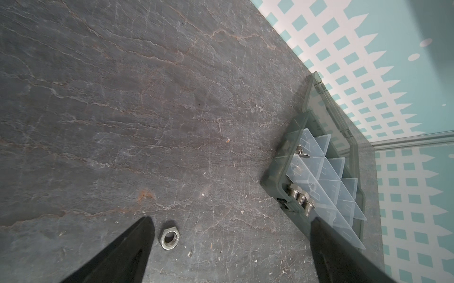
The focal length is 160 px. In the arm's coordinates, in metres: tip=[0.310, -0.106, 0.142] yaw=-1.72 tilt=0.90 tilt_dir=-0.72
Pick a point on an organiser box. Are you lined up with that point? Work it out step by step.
Organiser box: at (276, 169)
Where the gripper would land if lowered vertically: (168, 203)
Gap right in the image ≈ 0.176 m
Gap up in the image ≈ 0.044 m
Image right, in the arm's axes = (cos(yaw), sin(yaw)) = (cos(-1.72), sin(-1.72)) = (-0.149, -0.989)
Image up, in the arm's axes = (-sin(yaw), cos(yaw)) = (0.989, -0.149)
Move = gap right × image right + gap up × image up = 0.176 × (-0.149, -0.989) + 0.044 × (0.989, -0.149) = (0.017, -0.181) m
Target = tip + move = (0.310, -0.106) + (0.017, -0.181) = (0.327, -0.287) m
Distance to move = √(0.017² + (-0.181)²) = 0.182 m
Lined up (within 0.02 m)? 0.182 ≥ 0.02, so no
